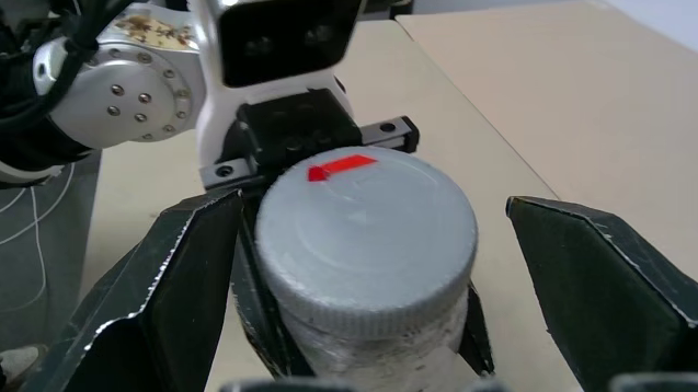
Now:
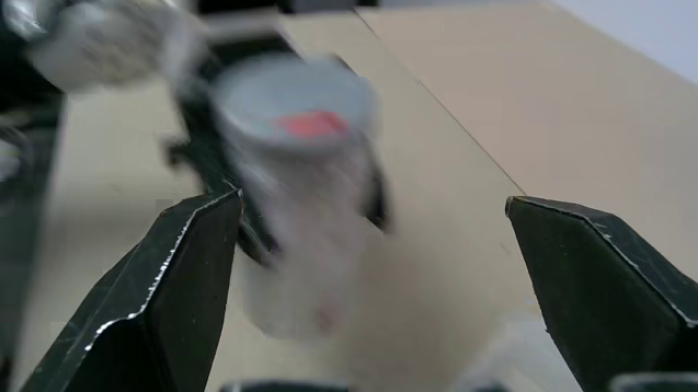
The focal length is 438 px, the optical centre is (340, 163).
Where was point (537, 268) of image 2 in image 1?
on the gripper
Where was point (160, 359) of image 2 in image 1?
on the gripper
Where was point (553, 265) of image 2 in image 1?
on the gripper
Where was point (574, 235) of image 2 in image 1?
on the gripper
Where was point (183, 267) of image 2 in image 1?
on the gripper
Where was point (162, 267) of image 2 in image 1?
on the gripper
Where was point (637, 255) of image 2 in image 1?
on the gripper
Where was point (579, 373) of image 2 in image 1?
on the gripper
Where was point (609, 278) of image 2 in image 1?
on the gripper
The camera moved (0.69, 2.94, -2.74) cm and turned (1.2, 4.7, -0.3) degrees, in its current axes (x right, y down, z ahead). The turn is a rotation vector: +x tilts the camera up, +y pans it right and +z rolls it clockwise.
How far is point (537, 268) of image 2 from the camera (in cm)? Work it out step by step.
Match in image 1: it moves with the camera, so can't triangulate
Estimated depth ≈ 9.1 cm
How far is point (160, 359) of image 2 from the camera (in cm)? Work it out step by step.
Match in image 1: it moves with the camera, so can't triangulate
Estimated depth ≈ 6.0 cm
